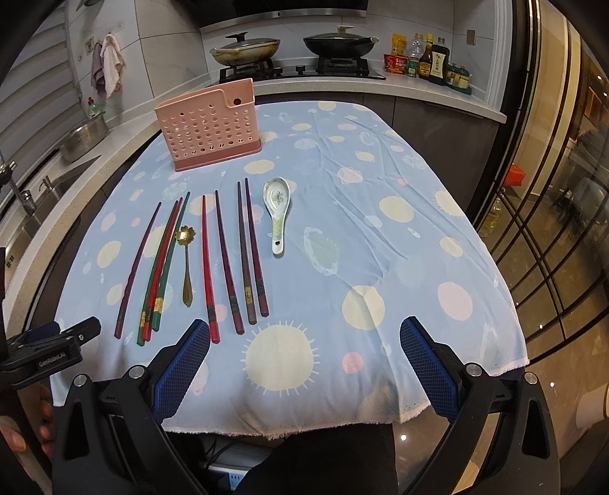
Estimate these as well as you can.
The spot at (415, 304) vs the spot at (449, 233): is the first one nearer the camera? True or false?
True
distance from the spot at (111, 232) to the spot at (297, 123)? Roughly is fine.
47 cm
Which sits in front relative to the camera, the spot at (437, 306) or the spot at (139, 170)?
The spot at (437, 306)
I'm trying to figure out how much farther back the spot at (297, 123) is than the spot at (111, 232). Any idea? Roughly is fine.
20 cm
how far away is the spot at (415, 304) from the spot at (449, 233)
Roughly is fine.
13 cm
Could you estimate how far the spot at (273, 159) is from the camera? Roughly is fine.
40 cm
